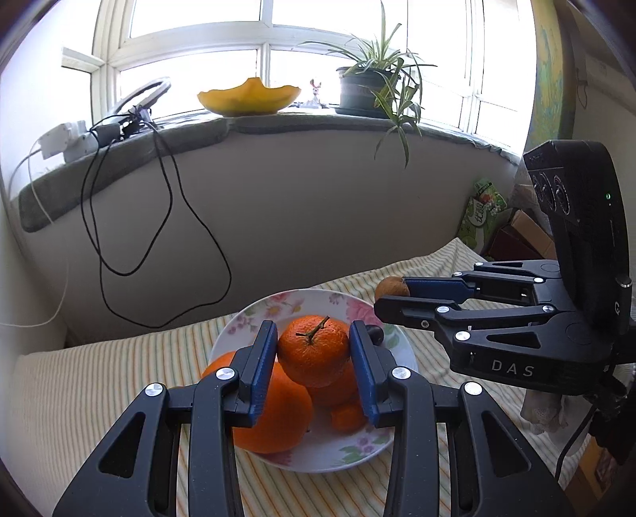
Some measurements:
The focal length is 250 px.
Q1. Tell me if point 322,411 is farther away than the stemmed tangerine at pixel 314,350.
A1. Yep.

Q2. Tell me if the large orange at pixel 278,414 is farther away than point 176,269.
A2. Nope.

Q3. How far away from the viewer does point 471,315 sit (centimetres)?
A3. Estimated at 10.1 centimetres.

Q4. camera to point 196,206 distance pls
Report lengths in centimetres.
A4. 35.2 centimetres from the camera.

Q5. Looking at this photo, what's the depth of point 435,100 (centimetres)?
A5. Maybe 124.6 centimetres.

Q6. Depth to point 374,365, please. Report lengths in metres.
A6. Estimated at 0.083 metres.

